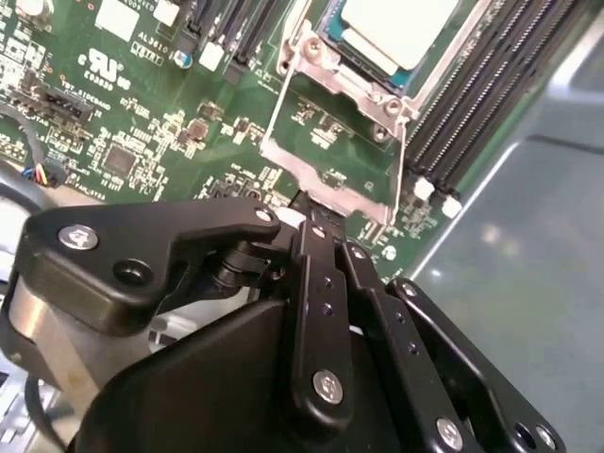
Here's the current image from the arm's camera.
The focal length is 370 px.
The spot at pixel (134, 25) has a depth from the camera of 14.9 cm.
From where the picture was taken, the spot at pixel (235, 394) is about 6.2 cm away.
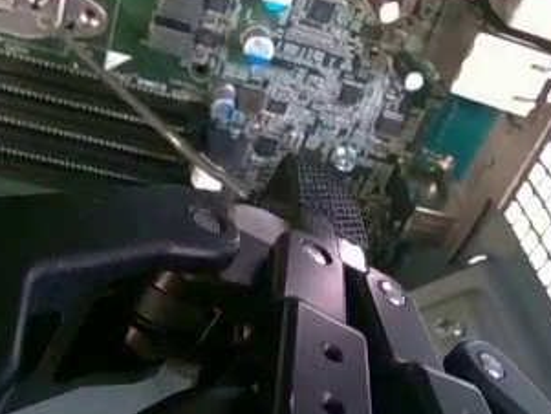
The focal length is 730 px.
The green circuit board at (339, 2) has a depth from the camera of 19.6 cm.
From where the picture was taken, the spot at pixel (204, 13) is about 19.4 cm away.
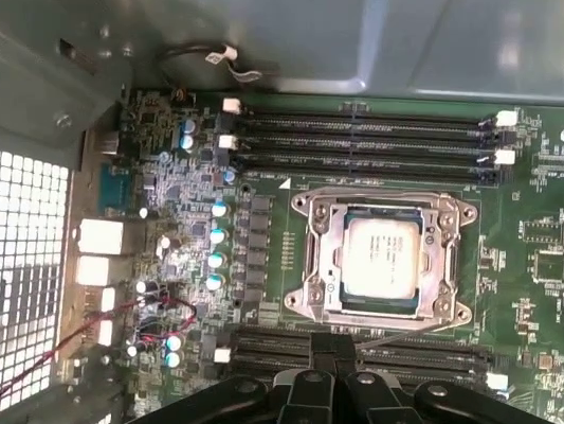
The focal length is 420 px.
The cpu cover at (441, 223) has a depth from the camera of 22.2 cm.
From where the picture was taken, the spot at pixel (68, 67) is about 17.1 cm away.
